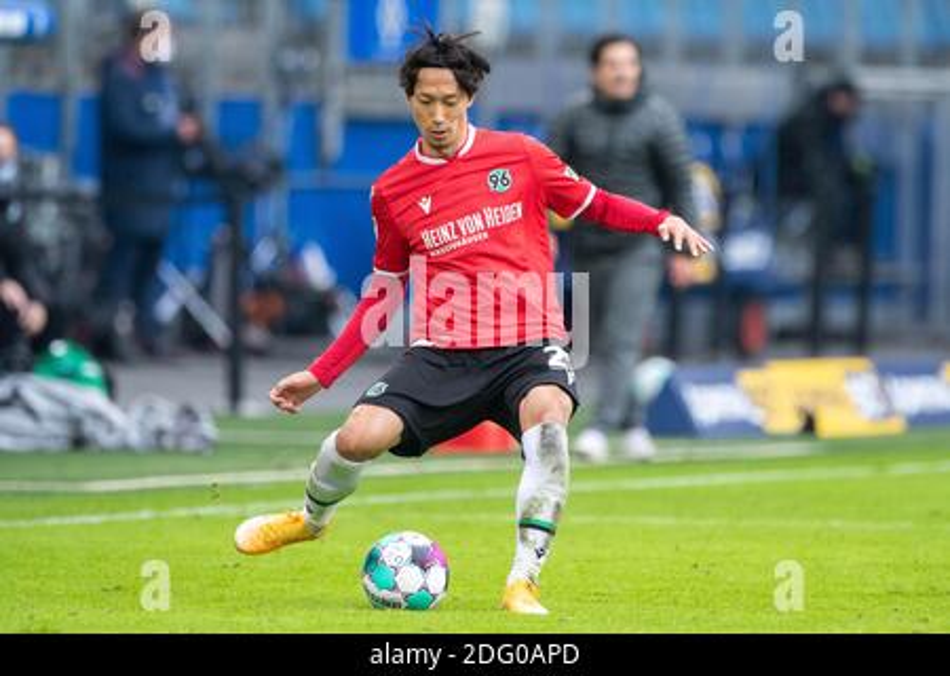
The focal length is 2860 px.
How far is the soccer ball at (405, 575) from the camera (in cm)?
991.4
